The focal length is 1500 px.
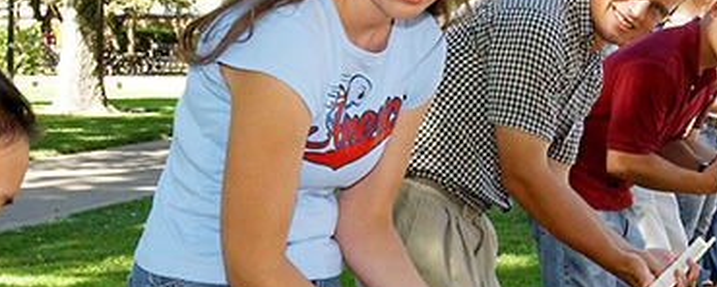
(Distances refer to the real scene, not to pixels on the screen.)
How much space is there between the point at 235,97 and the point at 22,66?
38165 mm

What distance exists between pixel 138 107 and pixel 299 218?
83.8 feet

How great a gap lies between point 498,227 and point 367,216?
8616 mm

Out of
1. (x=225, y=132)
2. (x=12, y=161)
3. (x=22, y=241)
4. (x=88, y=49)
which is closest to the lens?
(x=12, y=161)

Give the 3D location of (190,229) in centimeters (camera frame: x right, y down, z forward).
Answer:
(-32, 16, 284)

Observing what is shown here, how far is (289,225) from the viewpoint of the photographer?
2827 mm

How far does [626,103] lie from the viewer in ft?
16.8

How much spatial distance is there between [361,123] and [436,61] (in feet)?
0.90

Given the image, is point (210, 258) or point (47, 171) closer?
point (210, 258)

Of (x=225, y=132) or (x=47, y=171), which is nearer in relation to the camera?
(x=225, y=132)

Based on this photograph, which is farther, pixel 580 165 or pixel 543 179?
pixel 580 165

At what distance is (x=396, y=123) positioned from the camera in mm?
3042

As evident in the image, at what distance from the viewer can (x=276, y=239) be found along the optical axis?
267 cm

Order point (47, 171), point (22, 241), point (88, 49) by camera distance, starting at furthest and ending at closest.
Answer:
point (88, 49), point (47, 171), point (22, 241)

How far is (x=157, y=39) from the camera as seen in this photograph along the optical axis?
60.9m

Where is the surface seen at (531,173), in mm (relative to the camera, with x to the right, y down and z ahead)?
(478, 82, 4119)

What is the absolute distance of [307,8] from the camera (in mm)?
2759

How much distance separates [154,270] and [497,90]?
1.50 m

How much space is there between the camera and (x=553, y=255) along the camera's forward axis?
506 centimetres

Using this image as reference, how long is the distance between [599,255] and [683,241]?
9.27 feet

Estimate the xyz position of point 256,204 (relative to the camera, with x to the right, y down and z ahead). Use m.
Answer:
(-0.18, 0.11, 2.63)

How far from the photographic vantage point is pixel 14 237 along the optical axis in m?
11.0

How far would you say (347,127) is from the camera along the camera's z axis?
9.45 feet
